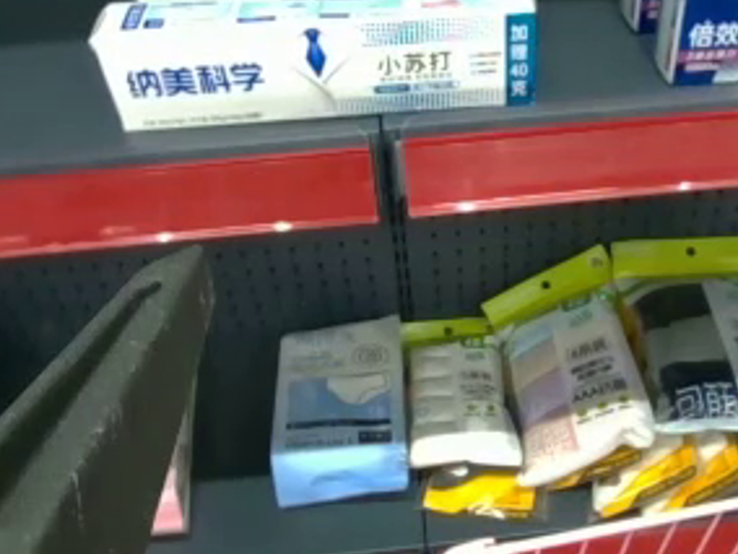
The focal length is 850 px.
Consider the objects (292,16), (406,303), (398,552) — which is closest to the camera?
(292,16)

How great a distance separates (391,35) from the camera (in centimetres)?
42.2

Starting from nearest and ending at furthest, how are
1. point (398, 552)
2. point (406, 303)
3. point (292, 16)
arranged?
point (292, 16) → point (398, 552) → point (406, 303)

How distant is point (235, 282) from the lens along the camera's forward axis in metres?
0.883

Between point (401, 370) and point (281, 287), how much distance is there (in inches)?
6.24

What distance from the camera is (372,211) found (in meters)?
0.446

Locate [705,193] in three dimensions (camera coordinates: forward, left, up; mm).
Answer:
(827, -335, 83)

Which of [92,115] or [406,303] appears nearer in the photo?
[92,115]

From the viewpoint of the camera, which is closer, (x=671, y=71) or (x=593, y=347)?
(x=671, y=71)

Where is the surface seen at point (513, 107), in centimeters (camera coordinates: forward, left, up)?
(44.2, -7.5, 8.7)

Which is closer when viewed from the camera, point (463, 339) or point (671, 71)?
point (671, 71)

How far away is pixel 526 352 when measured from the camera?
82.1 cm

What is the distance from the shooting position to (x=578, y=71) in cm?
46.9

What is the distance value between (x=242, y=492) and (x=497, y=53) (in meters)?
0.505

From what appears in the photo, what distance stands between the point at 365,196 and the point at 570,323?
41.7cm

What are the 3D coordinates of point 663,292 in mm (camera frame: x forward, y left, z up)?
(790, -280, -15)

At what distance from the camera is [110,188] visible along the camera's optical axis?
44.4cm

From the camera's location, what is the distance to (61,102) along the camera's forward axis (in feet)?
1.625

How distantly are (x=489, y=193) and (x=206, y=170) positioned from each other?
0.142m

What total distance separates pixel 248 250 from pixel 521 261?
10.72 inches

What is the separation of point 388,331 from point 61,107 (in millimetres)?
437

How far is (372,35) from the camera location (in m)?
0.422

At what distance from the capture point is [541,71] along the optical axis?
47.2cm
